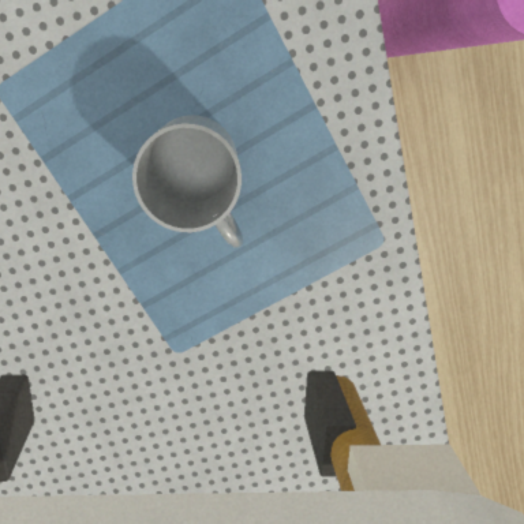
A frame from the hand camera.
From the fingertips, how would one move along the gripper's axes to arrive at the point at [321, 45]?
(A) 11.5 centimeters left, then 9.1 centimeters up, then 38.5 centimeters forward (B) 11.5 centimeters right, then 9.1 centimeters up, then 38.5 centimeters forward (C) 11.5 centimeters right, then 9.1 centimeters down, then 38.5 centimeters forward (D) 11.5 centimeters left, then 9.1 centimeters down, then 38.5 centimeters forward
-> (B)
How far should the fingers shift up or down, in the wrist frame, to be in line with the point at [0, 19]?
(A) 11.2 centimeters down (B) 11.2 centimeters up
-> (B)
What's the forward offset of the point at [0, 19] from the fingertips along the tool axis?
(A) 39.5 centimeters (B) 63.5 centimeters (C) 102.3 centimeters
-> (A)
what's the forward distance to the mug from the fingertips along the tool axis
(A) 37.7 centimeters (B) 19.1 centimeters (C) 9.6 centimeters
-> (A)
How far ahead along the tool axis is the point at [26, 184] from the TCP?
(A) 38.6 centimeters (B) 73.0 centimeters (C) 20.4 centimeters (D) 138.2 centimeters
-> (A)
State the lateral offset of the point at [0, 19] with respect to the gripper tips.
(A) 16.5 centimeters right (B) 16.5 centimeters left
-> (B)
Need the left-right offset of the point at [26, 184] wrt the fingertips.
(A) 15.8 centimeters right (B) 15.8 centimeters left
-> (B)
